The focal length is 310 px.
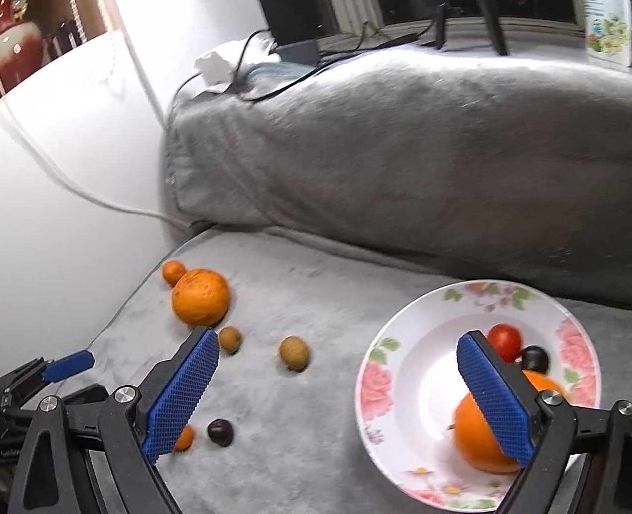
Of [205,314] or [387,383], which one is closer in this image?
[387,383]

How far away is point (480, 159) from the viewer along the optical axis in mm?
185

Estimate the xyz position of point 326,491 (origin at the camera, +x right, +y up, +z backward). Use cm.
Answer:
(0.4, -16.9, -17.3)

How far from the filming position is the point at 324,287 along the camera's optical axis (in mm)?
326

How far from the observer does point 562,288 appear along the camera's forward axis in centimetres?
20.9

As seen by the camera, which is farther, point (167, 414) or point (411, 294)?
point (411, 294)

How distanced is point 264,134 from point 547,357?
0.323m

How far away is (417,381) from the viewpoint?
21.1 cm

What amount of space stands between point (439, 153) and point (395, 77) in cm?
6.6

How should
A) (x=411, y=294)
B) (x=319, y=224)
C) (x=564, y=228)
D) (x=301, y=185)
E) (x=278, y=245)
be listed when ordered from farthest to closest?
(x=278, y=245), (x=319, y=224), (x=301, y=185), (x=411, y=294), (x=564, y=228)

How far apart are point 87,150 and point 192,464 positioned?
42.9cm

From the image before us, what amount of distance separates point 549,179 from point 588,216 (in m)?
0.046

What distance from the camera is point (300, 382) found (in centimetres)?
25.2

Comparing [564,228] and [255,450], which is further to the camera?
[255,450]

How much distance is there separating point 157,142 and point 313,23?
26.02 inches

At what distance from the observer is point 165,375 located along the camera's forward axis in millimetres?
80

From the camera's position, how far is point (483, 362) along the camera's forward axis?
8.4cm

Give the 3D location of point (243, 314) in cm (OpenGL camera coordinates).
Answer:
(-8.3, -6.4, -33.6)

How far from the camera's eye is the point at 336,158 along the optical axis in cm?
26.2

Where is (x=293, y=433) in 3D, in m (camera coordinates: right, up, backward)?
(-0.020, -0.142, -0.218)

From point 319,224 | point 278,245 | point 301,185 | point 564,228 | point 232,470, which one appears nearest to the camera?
point 564,228

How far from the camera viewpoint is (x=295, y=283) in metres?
0.343

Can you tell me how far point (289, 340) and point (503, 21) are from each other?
95.8 cm
